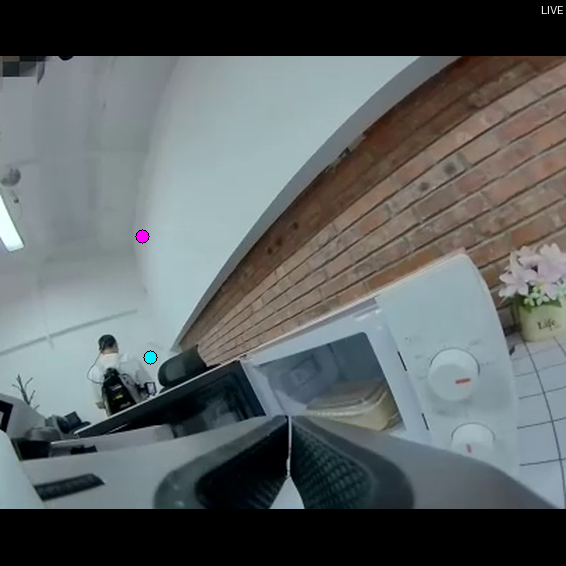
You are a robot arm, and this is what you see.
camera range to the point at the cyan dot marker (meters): 2.7
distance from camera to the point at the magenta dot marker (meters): 2.3
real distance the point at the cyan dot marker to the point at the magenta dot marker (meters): 1.7
